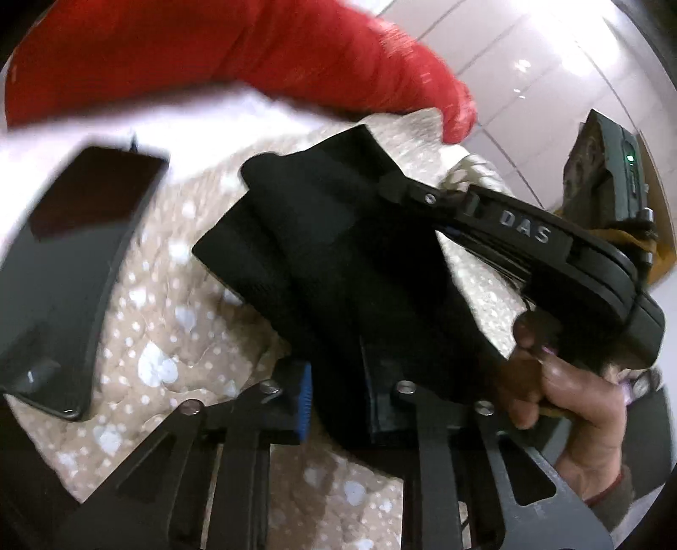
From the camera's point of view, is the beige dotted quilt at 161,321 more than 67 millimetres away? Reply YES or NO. YES.
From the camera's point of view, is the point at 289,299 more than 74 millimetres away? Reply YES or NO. YES.
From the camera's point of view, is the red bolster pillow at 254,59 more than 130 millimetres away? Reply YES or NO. YES.
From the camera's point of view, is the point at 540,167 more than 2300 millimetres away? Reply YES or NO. NO.
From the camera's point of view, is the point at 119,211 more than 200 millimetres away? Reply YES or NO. NO.
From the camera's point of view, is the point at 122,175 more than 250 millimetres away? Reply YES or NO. NO.
